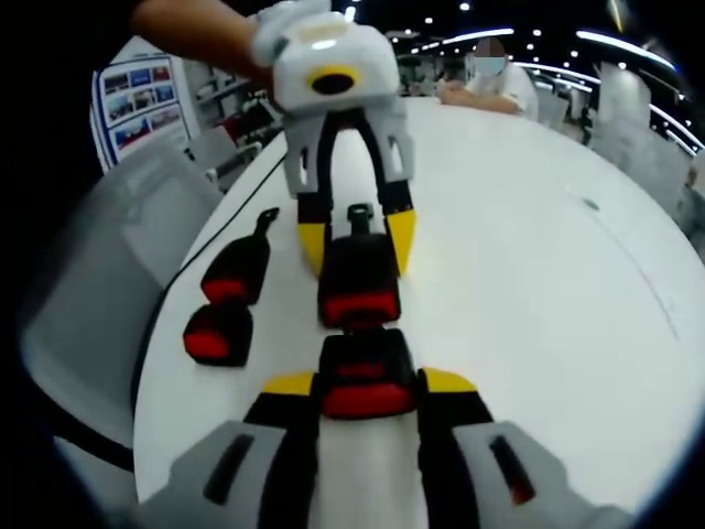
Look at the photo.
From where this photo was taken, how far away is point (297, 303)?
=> Approximately 17.8cm.
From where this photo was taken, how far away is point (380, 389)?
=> Approximately 9.8cm.
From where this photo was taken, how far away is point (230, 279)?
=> Approximately 16.2cm.
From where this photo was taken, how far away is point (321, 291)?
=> Approximately 14.7cm.
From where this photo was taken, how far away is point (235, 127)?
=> Approximately 174.1cm.
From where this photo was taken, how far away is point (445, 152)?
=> Approximately 37.6cm.
